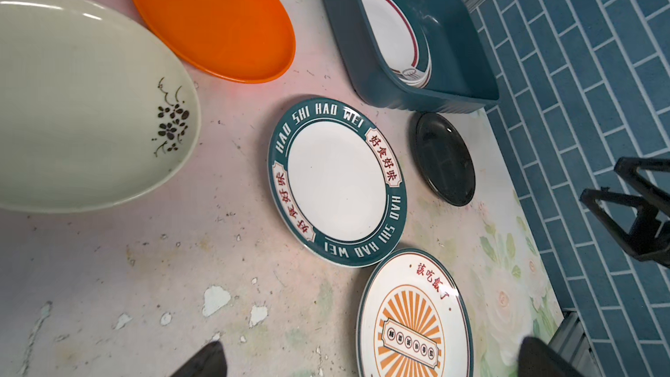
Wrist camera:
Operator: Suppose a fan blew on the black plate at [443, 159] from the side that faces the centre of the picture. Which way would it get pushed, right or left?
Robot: Right
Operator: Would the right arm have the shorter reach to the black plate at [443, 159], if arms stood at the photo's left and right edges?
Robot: Yes
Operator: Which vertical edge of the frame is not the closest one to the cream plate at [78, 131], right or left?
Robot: Right
